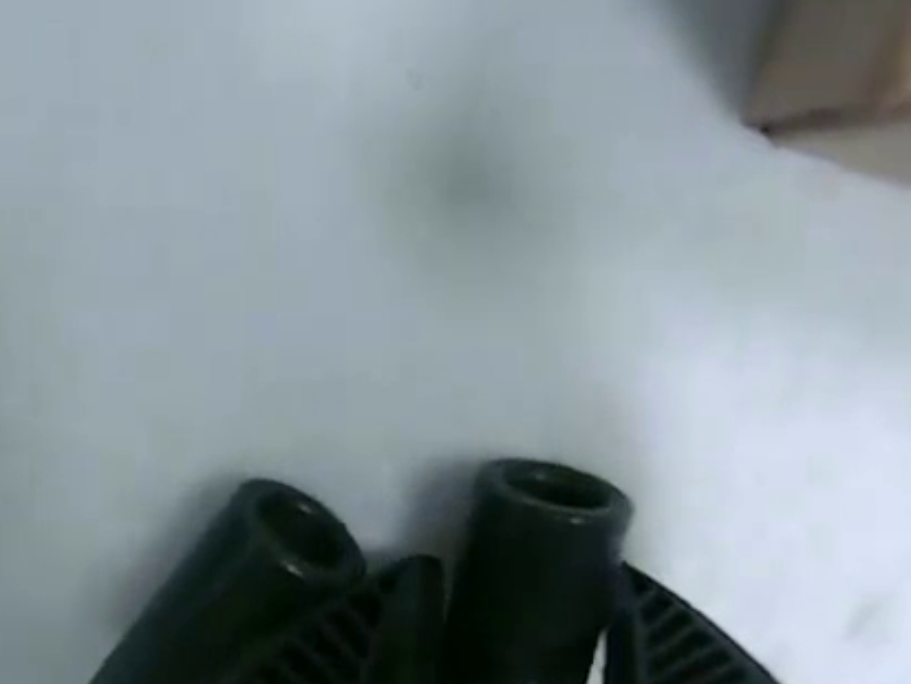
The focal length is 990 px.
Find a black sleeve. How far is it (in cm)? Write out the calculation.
Pixel: (534, 532)
Edges: (449, 610), (599, 639)
Span in pixels = √((599 - 449)² + (639 - 610)²) = 153 px
Physical span ≈ 1.7 cm
Distance = focal length × physical span / span in pixels = 990 × 1.7 / 153 = 11.0 cm
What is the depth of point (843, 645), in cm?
11.9
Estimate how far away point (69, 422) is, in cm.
11.9
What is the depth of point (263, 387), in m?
0.12
